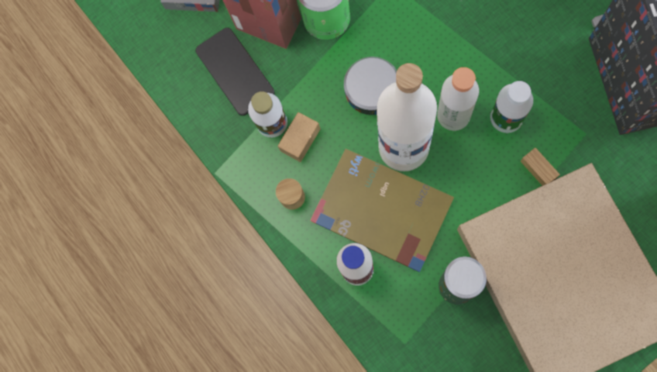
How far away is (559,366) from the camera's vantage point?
3.377 feet

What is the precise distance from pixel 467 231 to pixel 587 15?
39.9 cm

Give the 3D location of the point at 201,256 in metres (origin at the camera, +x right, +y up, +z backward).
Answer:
(-0.308, -0.172, -1.840)

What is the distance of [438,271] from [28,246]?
119.1 centimetres

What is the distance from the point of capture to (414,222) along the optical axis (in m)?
1.12

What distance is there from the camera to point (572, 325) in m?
1.04

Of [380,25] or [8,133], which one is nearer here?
[380,25]

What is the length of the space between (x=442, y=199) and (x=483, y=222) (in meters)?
0.07

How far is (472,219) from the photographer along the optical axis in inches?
42.60

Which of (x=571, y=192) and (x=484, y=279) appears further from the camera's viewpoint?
(x=571, y=192)

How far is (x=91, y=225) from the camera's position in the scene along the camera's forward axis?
6.162 ft

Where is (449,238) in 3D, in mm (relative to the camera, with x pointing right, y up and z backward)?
(179, -77, -1117)

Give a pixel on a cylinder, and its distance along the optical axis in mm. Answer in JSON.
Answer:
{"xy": [290, 194], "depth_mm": 1107}

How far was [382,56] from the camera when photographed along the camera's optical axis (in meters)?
1.19

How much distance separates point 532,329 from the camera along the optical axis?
3.421ft

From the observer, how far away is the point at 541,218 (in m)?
1.07

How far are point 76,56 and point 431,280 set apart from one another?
128.6cm

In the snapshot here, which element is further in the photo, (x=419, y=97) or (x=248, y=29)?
(x=248, y=29)
